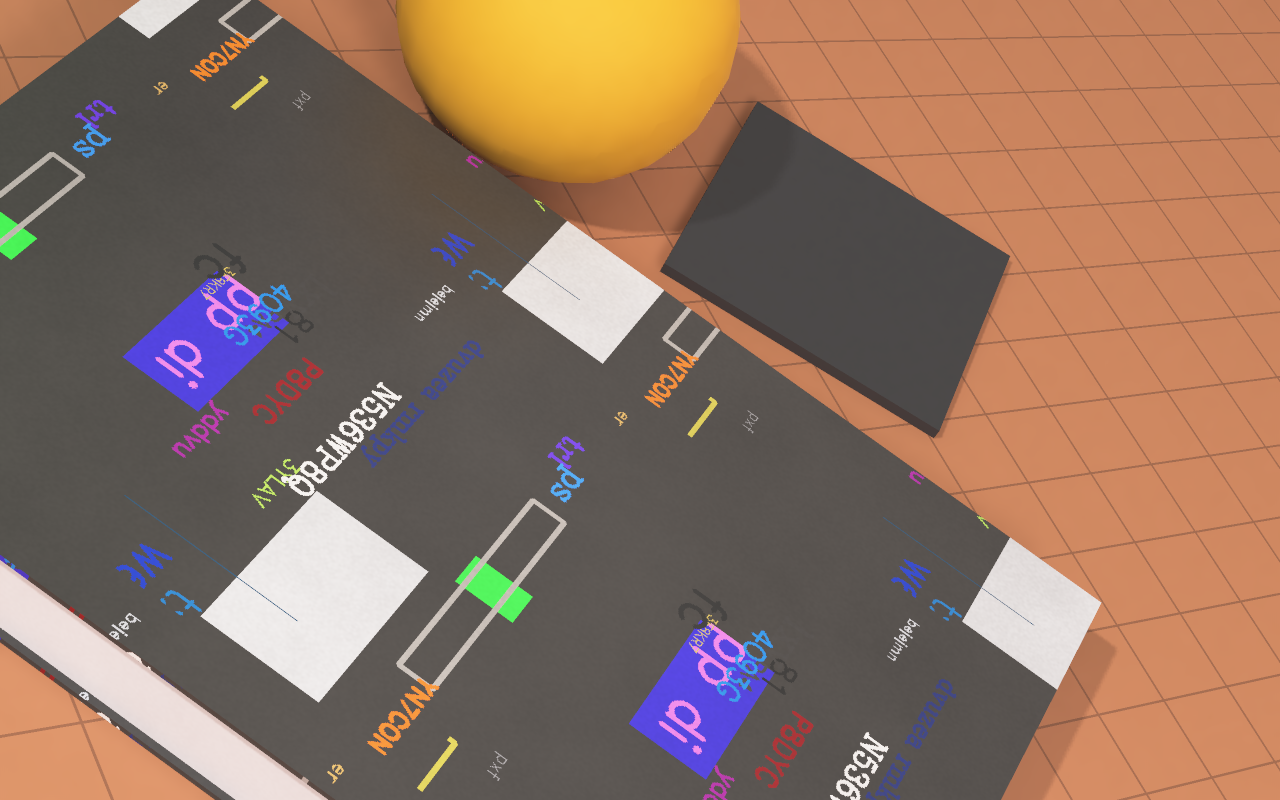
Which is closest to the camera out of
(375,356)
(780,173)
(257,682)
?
(257,682)

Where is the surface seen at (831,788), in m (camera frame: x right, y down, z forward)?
(0.031, 0.062, 0.446)

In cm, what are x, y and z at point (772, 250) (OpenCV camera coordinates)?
(2.6, -3.0, 55.2)

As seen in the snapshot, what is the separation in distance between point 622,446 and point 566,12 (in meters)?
0.08

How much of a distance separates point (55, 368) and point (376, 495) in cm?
5.4

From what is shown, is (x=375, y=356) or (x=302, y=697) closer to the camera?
(x=302, y=697)

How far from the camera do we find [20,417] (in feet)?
1.39

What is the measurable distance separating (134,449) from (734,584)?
0.10 metres

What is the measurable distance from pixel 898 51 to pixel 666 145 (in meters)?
0.12

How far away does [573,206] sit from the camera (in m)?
0.54

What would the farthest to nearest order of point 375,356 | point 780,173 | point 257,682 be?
point 780,173
point 375,356
point 257,682

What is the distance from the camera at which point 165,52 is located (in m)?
0.49

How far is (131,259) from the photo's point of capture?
1.495 feet

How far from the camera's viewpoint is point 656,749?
0.43 meters

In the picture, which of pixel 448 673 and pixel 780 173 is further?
pixel 780 173

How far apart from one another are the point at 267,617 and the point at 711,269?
0.496ft

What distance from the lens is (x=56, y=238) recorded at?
45.2cm

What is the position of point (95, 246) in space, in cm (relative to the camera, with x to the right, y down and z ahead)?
(-8.9, -2.5, 45.4)

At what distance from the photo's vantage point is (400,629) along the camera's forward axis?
1.408 ft

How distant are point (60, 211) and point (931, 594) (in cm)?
16.3

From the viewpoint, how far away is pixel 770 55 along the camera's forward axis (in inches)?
23.58

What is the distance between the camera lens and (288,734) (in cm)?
40.7

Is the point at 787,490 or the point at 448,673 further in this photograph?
the point at 787,490
